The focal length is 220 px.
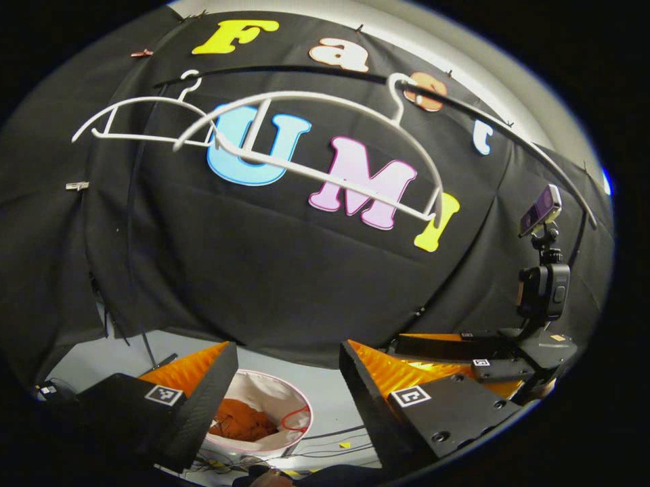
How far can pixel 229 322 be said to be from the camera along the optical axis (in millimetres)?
929

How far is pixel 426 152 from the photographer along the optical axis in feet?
2.350

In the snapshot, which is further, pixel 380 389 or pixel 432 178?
pixel 432 178

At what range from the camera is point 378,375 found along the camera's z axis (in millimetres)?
87

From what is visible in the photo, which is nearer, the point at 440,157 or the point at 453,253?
the point at 440,157

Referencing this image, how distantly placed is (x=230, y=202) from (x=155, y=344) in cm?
104.7

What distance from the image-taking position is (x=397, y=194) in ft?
2.540

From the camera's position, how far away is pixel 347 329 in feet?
3.425

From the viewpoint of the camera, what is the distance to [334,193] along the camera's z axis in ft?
2.384

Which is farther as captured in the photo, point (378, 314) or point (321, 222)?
point (378, 314)

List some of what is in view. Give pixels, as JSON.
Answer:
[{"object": "dark rail", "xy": [290, 68]}]

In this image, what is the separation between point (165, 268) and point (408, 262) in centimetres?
106.3

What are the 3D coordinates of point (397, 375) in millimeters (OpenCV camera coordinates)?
(40, 73, 85)

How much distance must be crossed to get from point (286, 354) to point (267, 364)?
0.427 ft

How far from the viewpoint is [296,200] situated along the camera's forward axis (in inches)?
27.95

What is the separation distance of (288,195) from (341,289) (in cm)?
49.7

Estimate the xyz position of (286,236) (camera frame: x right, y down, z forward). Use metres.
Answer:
(-0.137, -0.029, 0.757)

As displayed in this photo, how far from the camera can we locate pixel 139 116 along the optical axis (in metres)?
0.431
